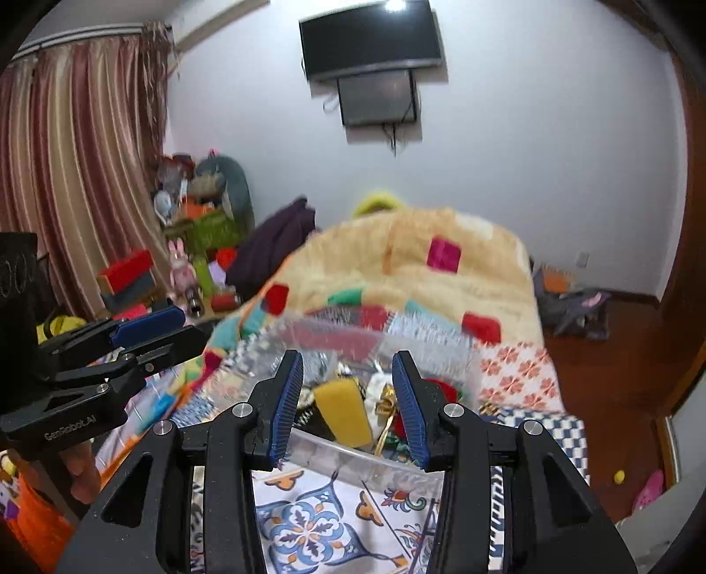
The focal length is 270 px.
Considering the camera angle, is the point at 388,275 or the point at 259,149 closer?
the point at 388,275

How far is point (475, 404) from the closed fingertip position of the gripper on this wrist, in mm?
171

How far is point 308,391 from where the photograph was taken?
10.35 inches

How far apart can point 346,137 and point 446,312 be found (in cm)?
123.3

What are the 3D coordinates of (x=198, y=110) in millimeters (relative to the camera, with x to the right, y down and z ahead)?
(-1101, -1370, 1492)

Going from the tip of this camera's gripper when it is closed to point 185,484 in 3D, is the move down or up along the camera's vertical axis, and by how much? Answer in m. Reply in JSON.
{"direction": "down", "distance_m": 0.021}

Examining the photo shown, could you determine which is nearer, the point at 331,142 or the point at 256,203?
the point at 331,142

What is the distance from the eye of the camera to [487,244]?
0.669 metres

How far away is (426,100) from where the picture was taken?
3.625 feet

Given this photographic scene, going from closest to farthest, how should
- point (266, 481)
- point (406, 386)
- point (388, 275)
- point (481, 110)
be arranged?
point (406, 386), point (266, 481), point (388, 275), point (481, 110)

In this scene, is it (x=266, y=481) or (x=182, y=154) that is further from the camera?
(x=182, y=154)

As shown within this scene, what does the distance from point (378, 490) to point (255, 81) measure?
77.73 inches

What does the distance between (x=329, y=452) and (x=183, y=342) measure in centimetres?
15.5

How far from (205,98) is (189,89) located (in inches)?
9.15

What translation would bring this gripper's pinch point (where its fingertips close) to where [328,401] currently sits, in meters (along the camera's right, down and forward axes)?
(-0.016, 0.060, 0.100)

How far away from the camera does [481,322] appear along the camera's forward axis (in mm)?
519

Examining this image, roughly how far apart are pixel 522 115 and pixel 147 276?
2018mm

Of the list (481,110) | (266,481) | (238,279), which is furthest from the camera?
(481,110)

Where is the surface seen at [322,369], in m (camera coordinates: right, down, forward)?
(-0.024, 0.081, 0.280)

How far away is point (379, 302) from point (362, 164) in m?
1.131

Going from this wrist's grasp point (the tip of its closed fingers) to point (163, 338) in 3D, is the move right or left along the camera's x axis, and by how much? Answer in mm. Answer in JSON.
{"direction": "left", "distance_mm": 99}

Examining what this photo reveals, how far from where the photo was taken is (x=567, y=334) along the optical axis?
1.040 meters

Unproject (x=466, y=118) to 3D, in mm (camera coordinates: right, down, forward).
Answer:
(619, -888, 1082)

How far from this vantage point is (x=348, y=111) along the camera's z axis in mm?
1201

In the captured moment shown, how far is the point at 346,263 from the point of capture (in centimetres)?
76.1

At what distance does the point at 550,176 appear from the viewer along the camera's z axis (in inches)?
41.33

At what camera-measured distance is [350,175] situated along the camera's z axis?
58.23 inches
